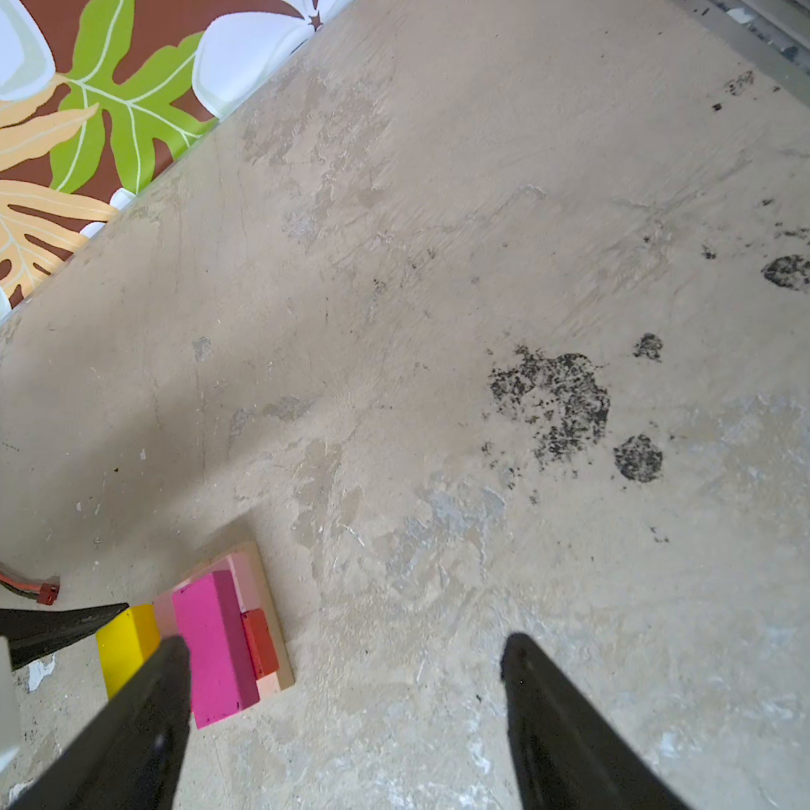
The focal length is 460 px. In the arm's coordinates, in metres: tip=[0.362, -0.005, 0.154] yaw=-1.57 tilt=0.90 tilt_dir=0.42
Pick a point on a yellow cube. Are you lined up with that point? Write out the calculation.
Yellow cube: pixel (129, 636)
Where the gripper would land if it went straight down: (476, 609)
Error right in the image: about -0.153 m
Error up in the image: about -0.012 m
Image right, in the arm's axes = (cos(yaw), sin(yaw)) = (cos(-1.57), sin(-1.57)) = (0.001, -1.000)
Image up, in the arm's axes = (-sin(yaw), cos(yaw)) = (1.000, 0.001)
Move = error right * image right + error up * image up = -0.153 * (0.001, -1.000) + (-0.012) * (1.000, 0.001) = (-0.012, 0.153) m
Goal = tip + move = (0.362, -0.005) + (-0.012, 0.153) = (0.350, 0.148) m
Distance to move = sqrt((-0.012)^2 + 0.153^2) = 0.153 m
Lined up (within 0.02 m)? 0.153 >= 0.02, so no
